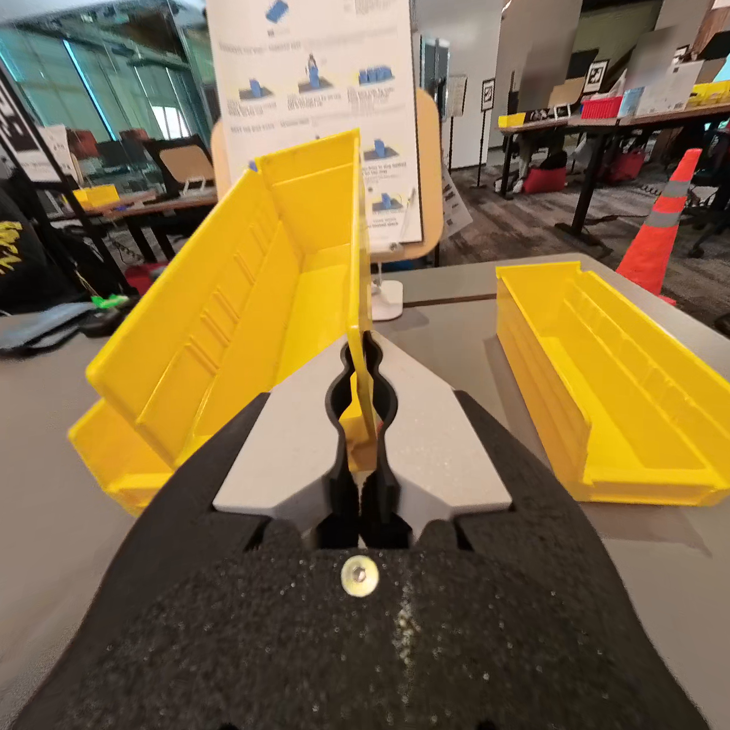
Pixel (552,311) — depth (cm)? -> About 44cm.
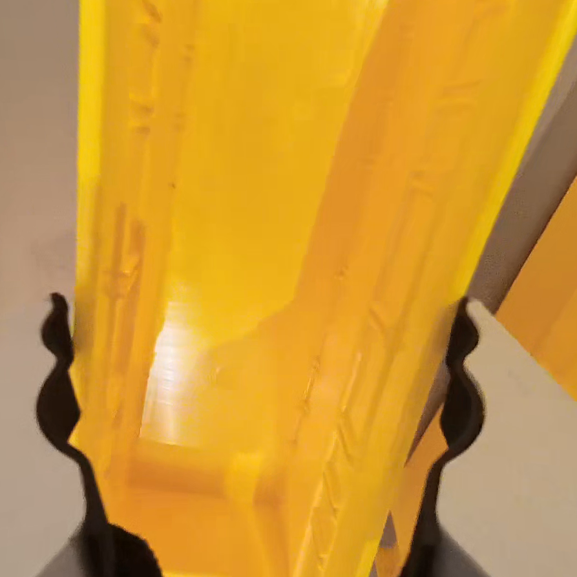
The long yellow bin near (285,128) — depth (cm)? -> About 22cm.
